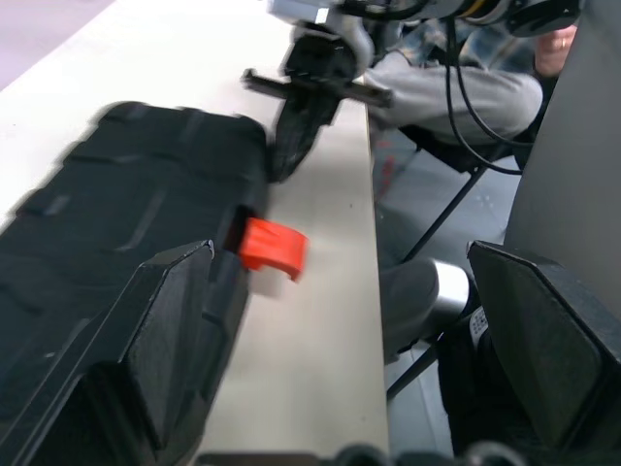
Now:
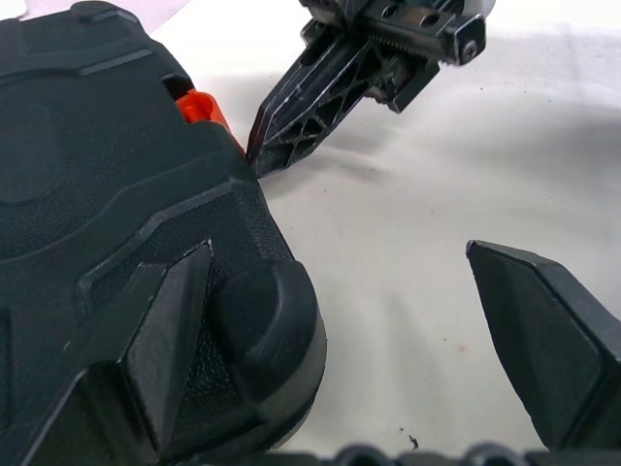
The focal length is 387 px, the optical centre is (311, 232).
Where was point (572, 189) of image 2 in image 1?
[308, 221]
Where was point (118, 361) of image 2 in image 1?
on the gripper
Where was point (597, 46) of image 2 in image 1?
[346, 118]
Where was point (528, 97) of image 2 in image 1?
hidden
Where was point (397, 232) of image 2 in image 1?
hidden
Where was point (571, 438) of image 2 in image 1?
on the gripper
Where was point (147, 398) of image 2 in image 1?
on the gripper
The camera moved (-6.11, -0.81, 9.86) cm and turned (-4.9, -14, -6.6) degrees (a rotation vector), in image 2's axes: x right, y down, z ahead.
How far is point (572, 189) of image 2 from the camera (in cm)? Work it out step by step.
Match in image 1: (308, 221)
Lens distortion: small
With the camera's turn undone = (308, 221) rotated by (4.9, 14, 6.6) degrees = (408, 192)
Disparity in x = 408 − 572 = -164 px
Pixels from centre = 408 − 311 = 97 px
Depth = (focal length × move right − pixels from centre × move ahead) / disparity = (387 × (-6.11) − 97 × 9.86) / (-164) = (-2364.57 − 956.42) / (-164) = -3320.99 / (-164) = 20.2 cm
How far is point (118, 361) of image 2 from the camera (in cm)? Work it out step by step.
Match in image 1: it moves with the camera, so can't triangulate
Depth ≈ 5.8 cm
